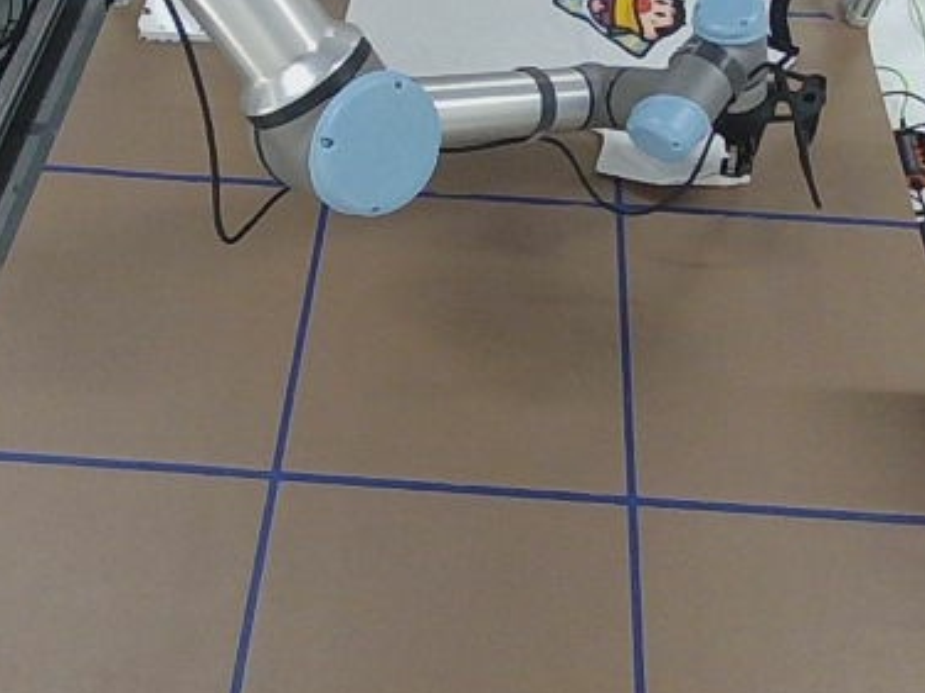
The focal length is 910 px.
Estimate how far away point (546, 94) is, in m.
0.993
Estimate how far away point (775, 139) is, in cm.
131.1
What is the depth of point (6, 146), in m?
2.329
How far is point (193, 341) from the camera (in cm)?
111.8
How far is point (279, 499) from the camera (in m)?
1.005
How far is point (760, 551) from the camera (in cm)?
97.7
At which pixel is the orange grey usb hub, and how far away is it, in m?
(921, 154), 1.380 m
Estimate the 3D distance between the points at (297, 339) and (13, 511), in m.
0.360
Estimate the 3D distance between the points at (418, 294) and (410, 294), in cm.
0.9
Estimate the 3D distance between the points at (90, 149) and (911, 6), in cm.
139.3
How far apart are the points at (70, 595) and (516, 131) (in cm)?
67.8
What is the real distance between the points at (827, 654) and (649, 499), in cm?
22.3
